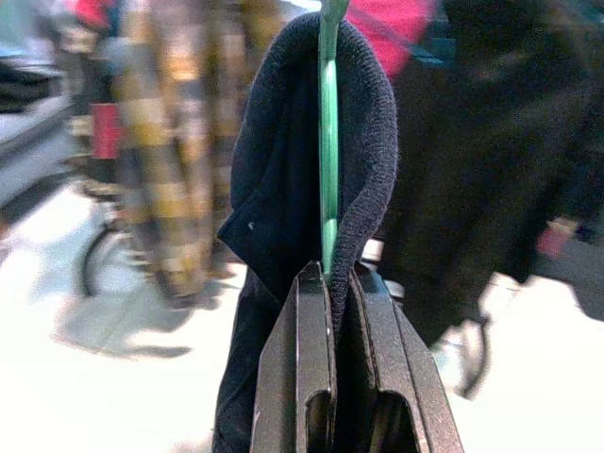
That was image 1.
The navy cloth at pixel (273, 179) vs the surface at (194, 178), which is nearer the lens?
The navy cloth at pixel (273, 179).
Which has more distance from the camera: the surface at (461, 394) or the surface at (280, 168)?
The surface at (461, 394).
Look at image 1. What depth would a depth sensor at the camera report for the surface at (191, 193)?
72.8 cm.
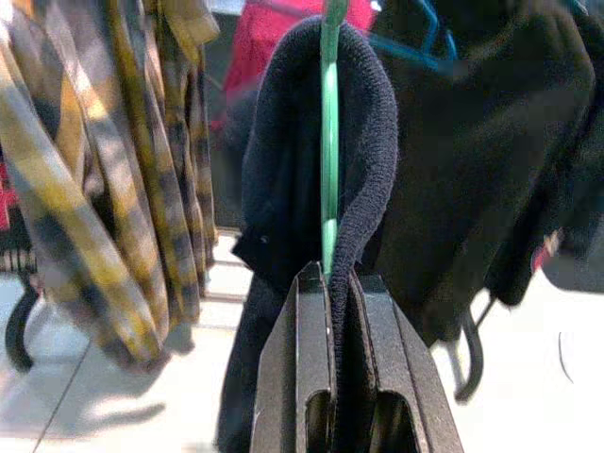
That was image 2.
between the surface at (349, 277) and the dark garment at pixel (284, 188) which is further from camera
The dark garment at pixel (284, 188).
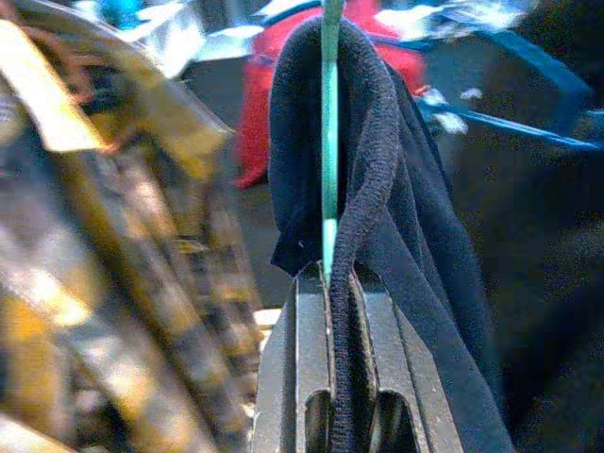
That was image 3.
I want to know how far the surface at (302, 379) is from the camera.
6.7 cm.
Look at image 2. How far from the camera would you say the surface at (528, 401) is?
86.6 cm.
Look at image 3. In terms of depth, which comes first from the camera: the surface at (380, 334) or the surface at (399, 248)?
The surface at (380, 334).
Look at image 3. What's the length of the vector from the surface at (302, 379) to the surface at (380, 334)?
1.8 cm.
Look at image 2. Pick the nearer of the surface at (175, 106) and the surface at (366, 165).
The surface at (366, 165).
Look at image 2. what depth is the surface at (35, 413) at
77.0 cm.
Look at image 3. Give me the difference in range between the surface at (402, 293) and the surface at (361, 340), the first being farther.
4.2 cm.
